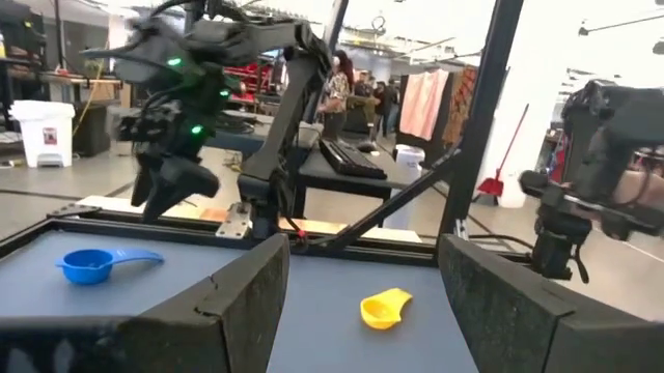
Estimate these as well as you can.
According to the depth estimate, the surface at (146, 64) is 35.9 cm from the camera.
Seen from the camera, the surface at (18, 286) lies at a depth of 42.9 cm.
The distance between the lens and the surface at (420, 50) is 471.4 cm.
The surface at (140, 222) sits 63.2 cm from the camera.
